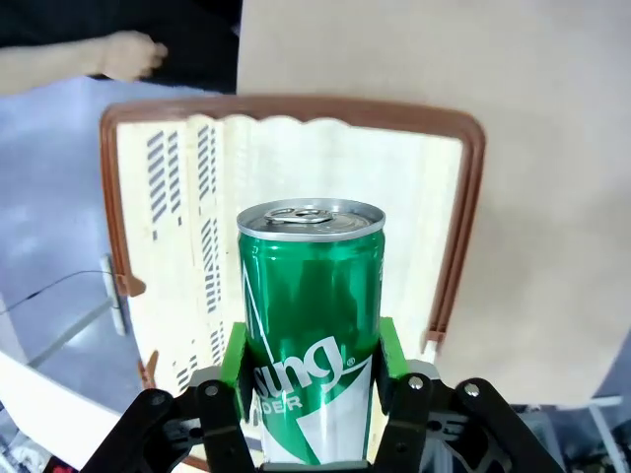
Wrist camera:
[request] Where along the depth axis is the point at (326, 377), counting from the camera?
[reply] Approximately 11.5 cm
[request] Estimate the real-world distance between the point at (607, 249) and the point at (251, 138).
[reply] Approximately 47.0 cm
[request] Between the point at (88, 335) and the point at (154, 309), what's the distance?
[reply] Approximately 199.2 cm
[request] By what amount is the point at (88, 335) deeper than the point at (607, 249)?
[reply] Approximately 144.0 cm
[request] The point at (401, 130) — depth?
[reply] Approximately 17.8 cm
